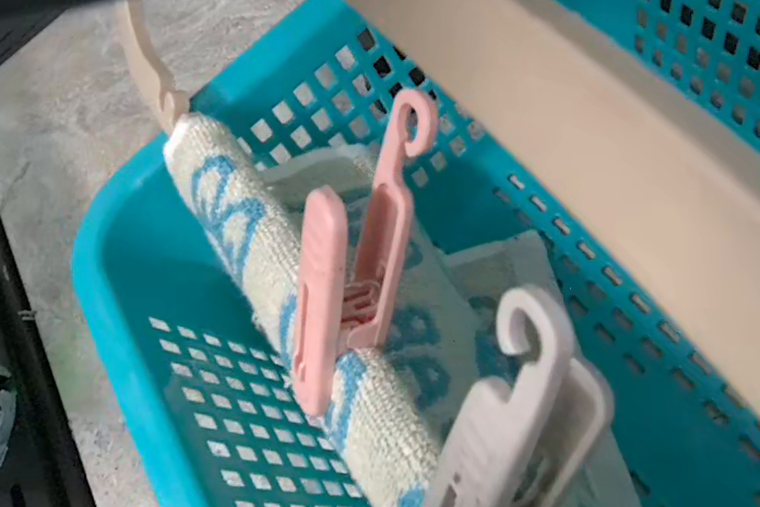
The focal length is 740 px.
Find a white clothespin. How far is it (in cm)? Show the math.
Location: (529, 428)
Edge pixels: (447, 441), (569, 488)
Apparent span = sqrt((569 - 447)^2 + (488 - 441)^2) = 131 px
Physical span: about 2.1 cm
Distance = focal length * physical span / apparent span = 740 * 2.1 / 131 = 11.9 cm
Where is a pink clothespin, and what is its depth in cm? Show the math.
Location: (347, 301)
Edge pixels: (303, 238), (403, 262)
Apparent span = sqrt((403 - 303)^2 + (262 - 238)^2) = 103 px
Physical span: about 2.2 cm
Distance = focal length * physical span / apparent span = 740 * 2.2 / 103 = 15.8 cm
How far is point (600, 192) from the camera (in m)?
0.090
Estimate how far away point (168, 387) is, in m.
0.236
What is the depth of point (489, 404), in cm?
11.5
